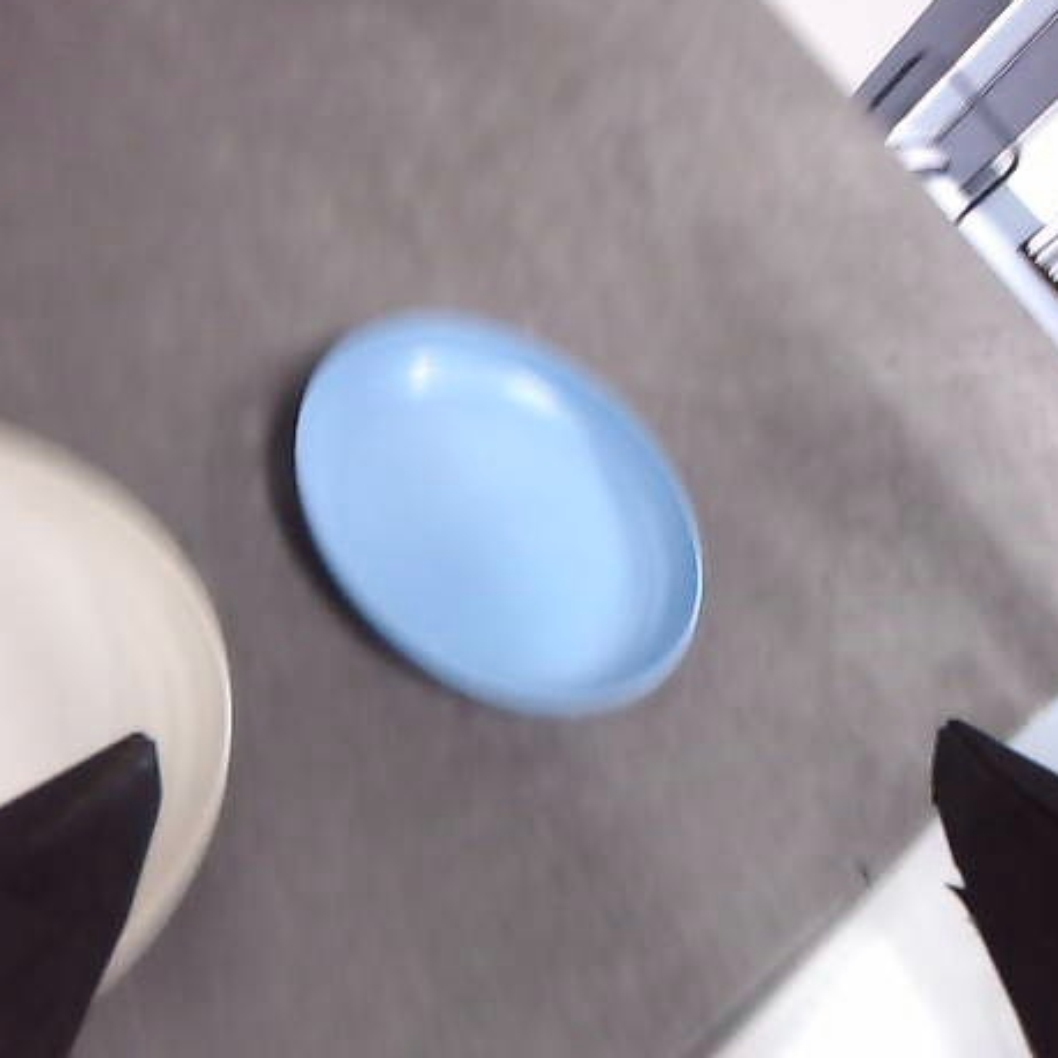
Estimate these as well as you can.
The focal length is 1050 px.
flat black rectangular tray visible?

No

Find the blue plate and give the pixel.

(493,511)

